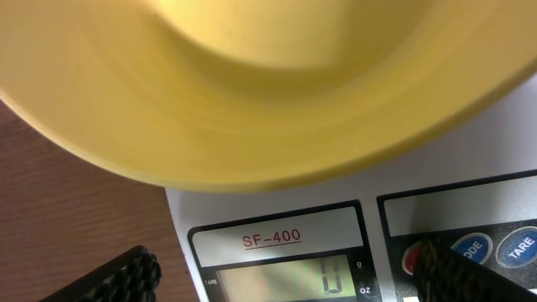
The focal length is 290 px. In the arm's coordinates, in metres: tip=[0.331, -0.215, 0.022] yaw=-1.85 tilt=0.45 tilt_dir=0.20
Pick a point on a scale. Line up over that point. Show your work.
Scale: pixel (265, 200)
Going straight down, the gripper lands at: (290, 251)
Offset right in the picture ~ -0.009 m
Offset up in the picture ~ 0.018 m
Picture right, in the arm's axes = (cos(yaw), sin(yaw)) = (cos(-1.85), sin(-1.85)) = (-0.276, -0.961)
Picture up, in the arm's axes = (-sin(yaw), cos(yaw)) = (0.961, -0.276)
Move = offset right * picture right + offset up * picture up = -0.009 * (-0.276, -0.961) + 0.018 * (0.961, -0.276) = (0.020, 0.004) m
New position = tip + move = (0.331, -0.215) + (0.020, 0.004) = (0.351, -0.211) m
Length of the move = sqrt(0.020**2 + 0.004**2) = 0.02040 m
Lined up already (within 0.02 m)? 0.02040 >= 0.02, so no
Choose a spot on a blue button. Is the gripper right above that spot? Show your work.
Blue button: pixel (521, 246)
Going straight down, the gripper lands at: (290, 251)
Offset right in the picture ~ 0.073 m
Offset up in the picture ~ 0.008 m
Picture right, in the arm's axes = (cos(yaw), sin(yaw)) = (cos(-1.85), sin(-1.85)) = (-0.276, -0.961)
Picture up, in the arm's axes = (-sin(yaw), cos(yaw)) = (0.961, -0.276)
Move = offset right * picture right + offset up * picture up = 0.073 * (-0.276, -0.961) + 0.008 * (0.961, -0.276) = (-0.012, -0.072) m
New position = tip + move = (0.331, -0.215) + (-0.012, -0.072) = (0.319, -0.287) m
Length of the move = sqrt((-0.012)**2 + (-0.072)**2) = 0.073 m
Lined up (within 0.02 m)? 0.073 >= 0.02, so no
